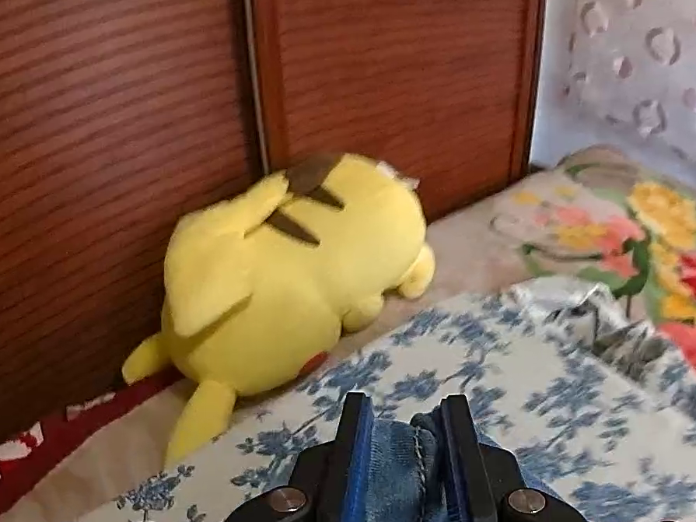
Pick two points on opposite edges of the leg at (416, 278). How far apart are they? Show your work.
Real span ≈ 8.1 cm
Opposite edges: (405, 297), (432, 254)
Span in the image = √((432 - 405)² + (297 - 254)²) = 51 px
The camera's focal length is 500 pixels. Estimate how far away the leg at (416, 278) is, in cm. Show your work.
Distance from the camera = focal length × real span / span in the image = 500 × 8.1 / 51 = 79.4 cm
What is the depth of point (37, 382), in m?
0.59
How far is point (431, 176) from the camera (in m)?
1.09
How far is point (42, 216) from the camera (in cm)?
52.3
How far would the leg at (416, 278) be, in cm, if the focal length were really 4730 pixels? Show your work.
Distance from the camera = focal length × real span / span in the image = 4730 × 8.1 / 51 = 751.2 cm
